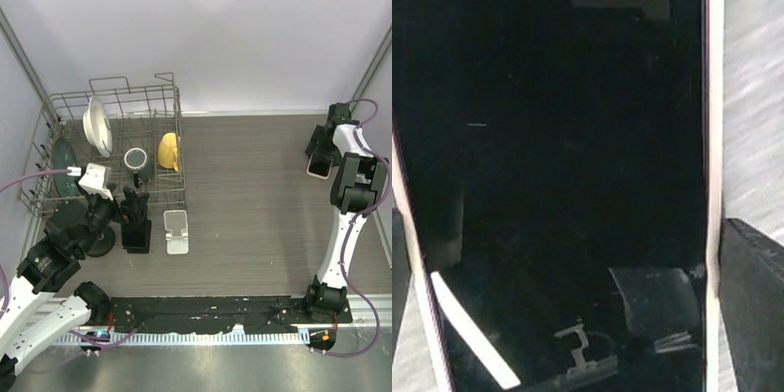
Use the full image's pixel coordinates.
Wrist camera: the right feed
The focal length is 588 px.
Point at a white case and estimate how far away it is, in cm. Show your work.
Pixel: (555, 129)
Edges: (392, 190), (722, 162)
Size in the image = sqrt((722 - 392)^2 + (190 - 162)^2) = 331 px
Real size ≈ 7.7 cm
Depth = focal length * real size / size in the image = 588 * 7.7 / 331 = 13.7 cm
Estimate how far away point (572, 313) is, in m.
0.149
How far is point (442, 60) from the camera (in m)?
0.127
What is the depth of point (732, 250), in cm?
12.8
